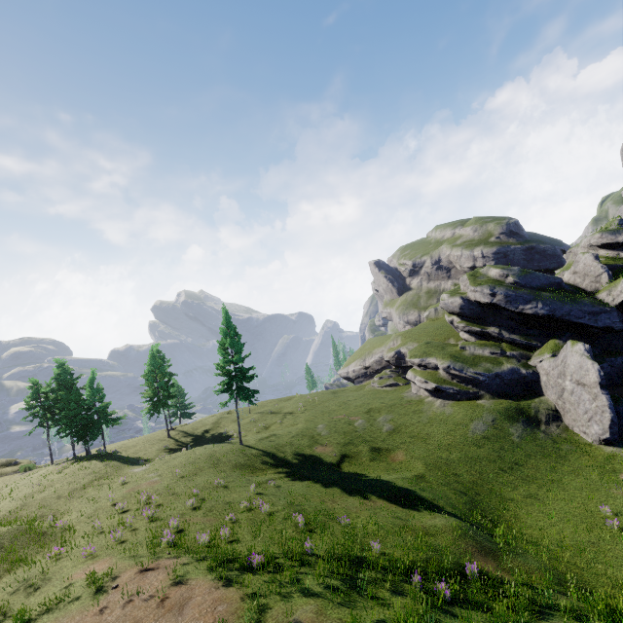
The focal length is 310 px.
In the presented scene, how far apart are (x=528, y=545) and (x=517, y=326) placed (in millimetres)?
26890

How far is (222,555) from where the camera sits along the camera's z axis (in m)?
13.8

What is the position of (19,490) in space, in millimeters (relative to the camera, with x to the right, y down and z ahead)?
(-27040, 16567, 28891)

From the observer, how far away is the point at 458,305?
140 ft

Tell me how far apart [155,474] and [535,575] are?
2820 cm

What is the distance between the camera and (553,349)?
34406 mm

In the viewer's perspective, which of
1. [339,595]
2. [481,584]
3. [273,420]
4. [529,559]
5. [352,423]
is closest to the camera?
[339,595]

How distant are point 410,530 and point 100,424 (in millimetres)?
38427

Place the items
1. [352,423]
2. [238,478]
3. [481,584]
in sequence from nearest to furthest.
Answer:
1. [481,584]
2. [238,478]
3. [352,423]

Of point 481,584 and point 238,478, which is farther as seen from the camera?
point 238,478

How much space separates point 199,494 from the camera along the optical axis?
22.4 m

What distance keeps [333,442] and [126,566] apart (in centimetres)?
2213

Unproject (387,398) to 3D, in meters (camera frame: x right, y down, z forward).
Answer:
(10.61, 12.10, 43.25)

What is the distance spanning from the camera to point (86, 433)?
3906 centimetres

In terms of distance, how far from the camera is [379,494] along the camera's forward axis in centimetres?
2336

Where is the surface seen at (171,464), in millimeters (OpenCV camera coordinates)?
(-13306, 14604, 29672)

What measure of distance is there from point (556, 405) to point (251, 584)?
34.1 metres

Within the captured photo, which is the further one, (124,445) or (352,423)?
(124,445)

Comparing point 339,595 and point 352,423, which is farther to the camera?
point 352,423

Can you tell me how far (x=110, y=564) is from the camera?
15.2 m

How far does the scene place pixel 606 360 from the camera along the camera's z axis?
33.4 metres

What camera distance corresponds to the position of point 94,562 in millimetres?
15859

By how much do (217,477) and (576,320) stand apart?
3959 centimetres
